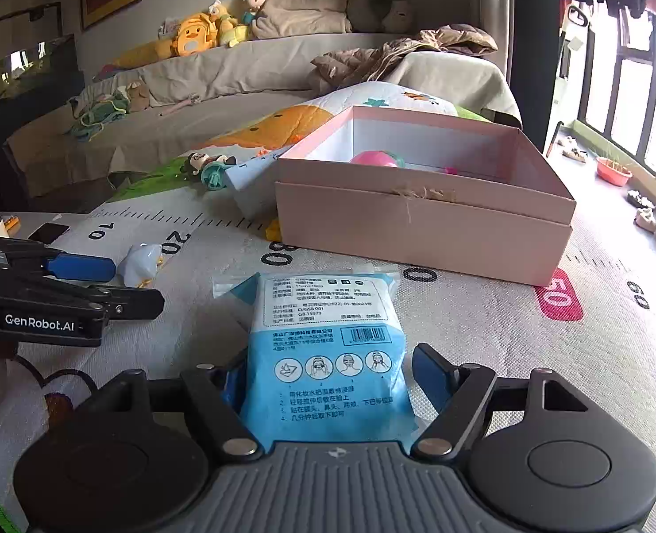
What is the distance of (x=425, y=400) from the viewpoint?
13.8 centimetres

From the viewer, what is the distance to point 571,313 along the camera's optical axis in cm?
17.7

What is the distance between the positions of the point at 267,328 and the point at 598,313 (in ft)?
0.719

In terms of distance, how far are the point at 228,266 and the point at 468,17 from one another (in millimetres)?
1492

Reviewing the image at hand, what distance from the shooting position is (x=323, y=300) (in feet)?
0.409

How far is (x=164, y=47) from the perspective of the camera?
1.414 m

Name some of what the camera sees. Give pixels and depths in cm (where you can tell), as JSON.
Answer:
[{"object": "open pink cardboard box", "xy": [422, 221], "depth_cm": 19.9}, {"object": "flat blue-white sealed packet", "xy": [324, 353], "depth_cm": 10.8}, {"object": "pink-green ball", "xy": [377, 159]}]

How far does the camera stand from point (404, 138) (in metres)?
0.352

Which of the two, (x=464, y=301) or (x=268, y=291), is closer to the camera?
(x=268, y=291)

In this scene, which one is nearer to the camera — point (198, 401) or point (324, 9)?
point (198, 401)

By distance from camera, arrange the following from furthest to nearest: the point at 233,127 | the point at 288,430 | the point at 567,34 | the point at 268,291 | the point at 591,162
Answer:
the point at 591,162
the point at 567,34
the point at 233,127
the point at 268,291
the point at 288,430

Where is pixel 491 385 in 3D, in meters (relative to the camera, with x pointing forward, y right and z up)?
(0.079, 0.045, -0.033)

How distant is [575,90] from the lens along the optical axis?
2.617 meters

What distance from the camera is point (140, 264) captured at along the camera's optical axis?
0.209 m

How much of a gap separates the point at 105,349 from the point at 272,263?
0.131 metres

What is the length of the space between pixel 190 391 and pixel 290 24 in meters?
1.616

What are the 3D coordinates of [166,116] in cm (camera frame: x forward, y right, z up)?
(123.0, -71.6, 66.4)

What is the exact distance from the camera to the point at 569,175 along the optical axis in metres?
1.815
